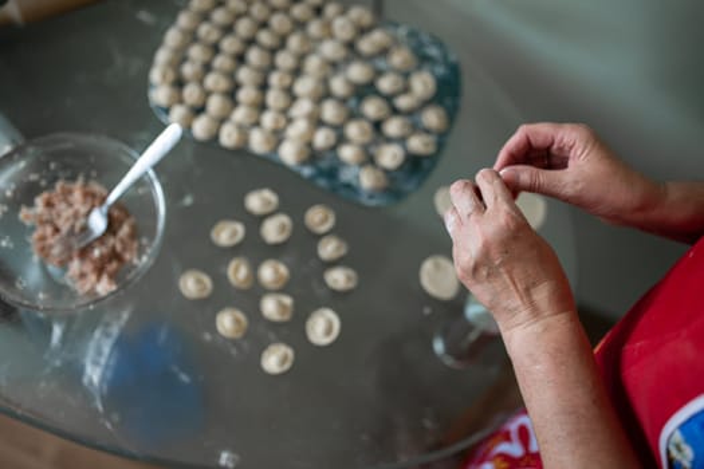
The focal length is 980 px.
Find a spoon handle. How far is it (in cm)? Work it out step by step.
Pixel: (146, 161)
Edges: (103, 205), (180, 126)
Size in the image = sqrt((180 - 103)^2 + (205 - 126)^2) = 110 px
Physical size ≈ 11.5 cm
Distance = focal length * physical size / size in the image = 980 * 11.5 / 110 = 102.5 cm
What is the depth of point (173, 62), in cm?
133.4
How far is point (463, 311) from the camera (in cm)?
129.7
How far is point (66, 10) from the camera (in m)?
1.335
